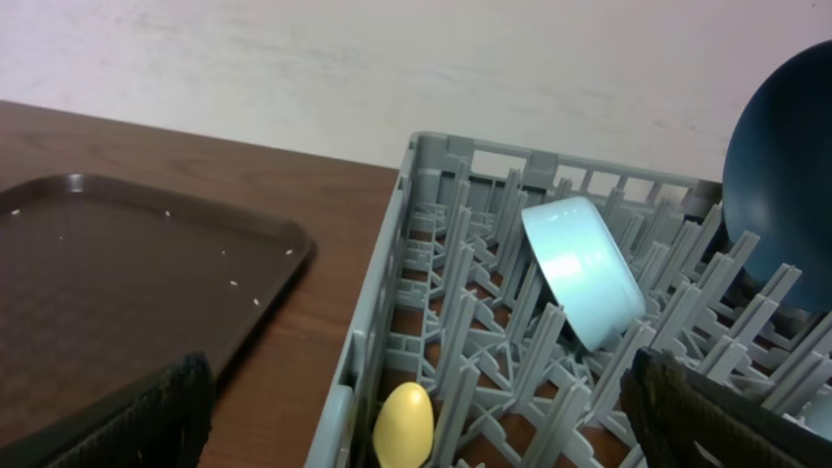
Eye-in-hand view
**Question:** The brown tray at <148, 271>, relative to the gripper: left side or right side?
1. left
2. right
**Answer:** 1

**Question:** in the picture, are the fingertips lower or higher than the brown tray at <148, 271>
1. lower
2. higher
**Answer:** 1

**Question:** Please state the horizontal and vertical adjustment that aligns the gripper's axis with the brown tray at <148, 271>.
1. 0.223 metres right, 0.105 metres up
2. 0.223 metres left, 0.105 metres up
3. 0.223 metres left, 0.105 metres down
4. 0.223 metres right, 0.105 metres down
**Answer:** 3

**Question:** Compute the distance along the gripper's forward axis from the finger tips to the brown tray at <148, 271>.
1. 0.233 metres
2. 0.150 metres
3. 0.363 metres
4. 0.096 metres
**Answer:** 1

